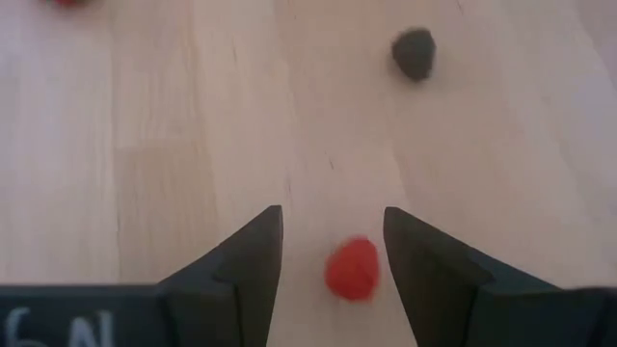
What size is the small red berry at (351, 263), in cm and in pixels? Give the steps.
Real span ~ 2.8 cm
Edges: (351, 237), (351, 301)
Span in pixels = 301 - 237 = 64 px
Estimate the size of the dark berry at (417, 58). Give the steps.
Real span ~ 2.8 cm
Edges: (404, 31), (427, 77)
Span in pixels = sqrt((427 - 404)**2 + (77 - 31)**2) = 51 px
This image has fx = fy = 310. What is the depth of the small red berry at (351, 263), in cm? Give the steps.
Depth = focal length * real span / span in pixels = 310 * 2.8 / 64 = 13.6 cm
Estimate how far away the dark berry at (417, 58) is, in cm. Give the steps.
Depth = focal length * real span / span in pixels = 310 * 2.8 / 51 = 17.0 cm
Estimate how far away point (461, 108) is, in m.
0.173
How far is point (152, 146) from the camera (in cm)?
15.9
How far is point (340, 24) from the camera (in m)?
0.184
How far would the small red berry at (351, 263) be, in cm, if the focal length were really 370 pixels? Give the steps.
Depth = focal length * real span / span in pixels = 370 * 2.8 / 64 = 16.2 cm
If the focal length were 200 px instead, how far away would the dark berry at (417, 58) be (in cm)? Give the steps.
Depth = focal length * real span / span in pixels = 200 * 2.8 / 51 = 11.0 cm
